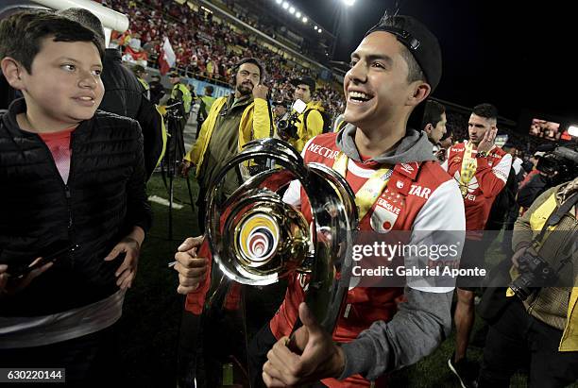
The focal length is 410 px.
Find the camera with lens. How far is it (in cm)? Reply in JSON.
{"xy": [532, 275], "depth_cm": 167.3}
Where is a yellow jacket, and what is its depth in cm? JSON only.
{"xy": [246, 128], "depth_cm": 258.7}
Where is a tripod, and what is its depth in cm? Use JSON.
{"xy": [174, 156], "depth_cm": 332.0}
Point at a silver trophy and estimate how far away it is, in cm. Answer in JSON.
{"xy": [281, 227], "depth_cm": 93.6}
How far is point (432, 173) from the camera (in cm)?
115.8
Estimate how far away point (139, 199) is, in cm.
149.3
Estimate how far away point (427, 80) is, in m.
1.217
